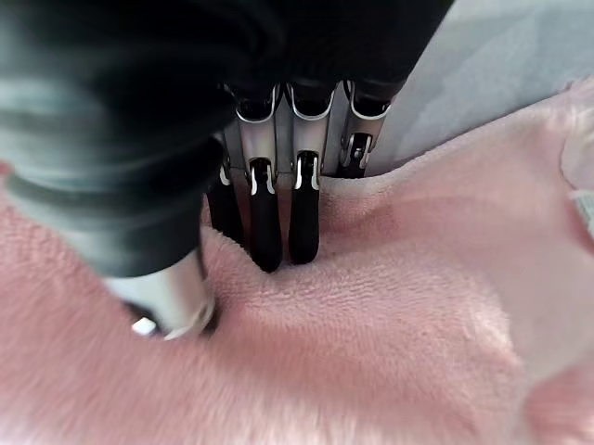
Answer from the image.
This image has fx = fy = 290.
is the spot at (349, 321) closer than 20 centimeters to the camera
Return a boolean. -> True
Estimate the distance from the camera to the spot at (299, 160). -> 11 centimeters
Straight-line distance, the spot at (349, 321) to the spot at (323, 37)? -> 8 centimeters
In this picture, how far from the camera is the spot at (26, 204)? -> 6 centimeters
